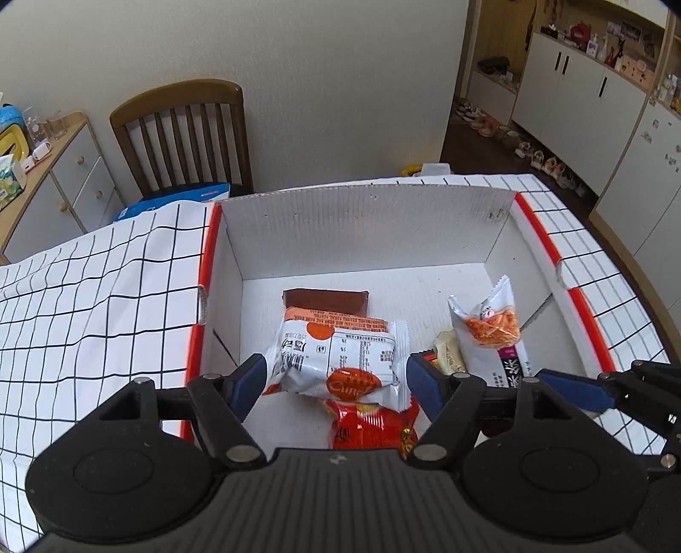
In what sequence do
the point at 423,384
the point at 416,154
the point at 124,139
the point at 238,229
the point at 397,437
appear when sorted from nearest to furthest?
the point at 423,384
the point at 397,437
the point at 238,229
the point at 124,139
the point at 416,154

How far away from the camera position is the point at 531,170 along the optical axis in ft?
6.109

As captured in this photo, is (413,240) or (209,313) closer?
(209,313)

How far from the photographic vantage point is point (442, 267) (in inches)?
13.16

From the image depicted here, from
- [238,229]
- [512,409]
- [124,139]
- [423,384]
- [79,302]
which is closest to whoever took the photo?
[512,409]

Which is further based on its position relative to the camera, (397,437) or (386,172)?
(386,172)

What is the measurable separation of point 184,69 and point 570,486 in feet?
3.446

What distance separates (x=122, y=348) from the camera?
0.270m

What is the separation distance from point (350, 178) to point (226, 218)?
102.6cm

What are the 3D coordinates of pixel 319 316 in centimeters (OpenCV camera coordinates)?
(-1.1, 2.1, 20.6)

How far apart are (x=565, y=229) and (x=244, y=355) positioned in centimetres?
46.9

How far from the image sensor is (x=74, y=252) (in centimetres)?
34.4

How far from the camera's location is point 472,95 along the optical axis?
7.605 feet

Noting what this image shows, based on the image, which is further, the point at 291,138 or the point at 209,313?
the point at 291,138

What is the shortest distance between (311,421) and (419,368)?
14.8 centimetres

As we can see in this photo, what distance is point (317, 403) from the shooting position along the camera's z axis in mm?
248

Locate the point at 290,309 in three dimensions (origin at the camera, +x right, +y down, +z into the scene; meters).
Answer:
(-0.030, 0.017, 0.210)

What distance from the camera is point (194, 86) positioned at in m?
0.698

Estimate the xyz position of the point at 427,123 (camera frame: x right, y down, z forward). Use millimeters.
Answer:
(351, -615, 1082)

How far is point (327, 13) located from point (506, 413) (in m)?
1.016

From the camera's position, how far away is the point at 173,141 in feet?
2.783

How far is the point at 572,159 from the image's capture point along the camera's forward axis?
61.36 inches

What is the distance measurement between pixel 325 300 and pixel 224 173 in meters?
0.851
